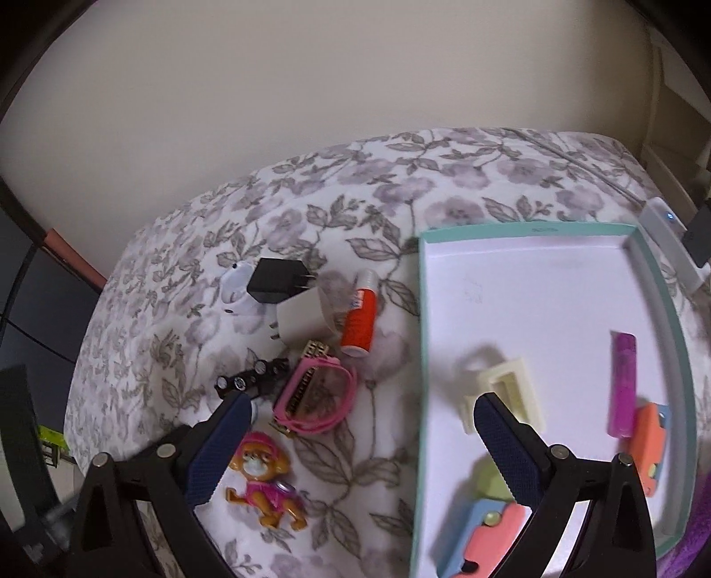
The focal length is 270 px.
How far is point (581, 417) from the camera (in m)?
0.136
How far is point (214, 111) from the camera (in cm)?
35.4
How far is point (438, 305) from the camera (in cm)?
21.4
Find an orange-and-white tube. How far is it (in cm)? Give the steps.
Pixel: (356, 340)
Edges: (349, 310), (376, 316)
Apparent size = √((376 - 349)² + (316 - 310)²) = 28 px
Actual size ≈ 2.2 cm
Distance from the camera = focal length · actual size / apparent size = 270 · 2.2 / 28 = 21.2 cm
